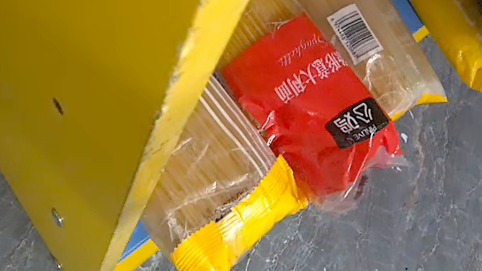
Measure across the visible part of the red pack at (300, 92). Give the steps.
True size ≈ 9.7 cm
Edge pixels: (261, 38), (360, 174)
Size in pixels = √((360 - 261)² + (174 - 38)²) = 168 px
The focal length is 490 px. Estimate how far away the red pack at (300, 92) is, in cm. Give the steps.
Depth = focal length × true size / size in pixels = 490 × 9.7 / 168 = 28.3 cm
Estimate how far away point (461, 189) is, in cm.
55.0
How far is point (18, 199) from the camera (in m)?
0.38
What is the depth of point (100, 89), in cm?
11.4
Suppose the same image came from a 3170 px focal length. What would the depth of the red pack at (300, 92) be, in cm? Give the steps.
Depth = focal length × true size / size in pixels = 3170 × 9.7 / 168 = 183.0 cm
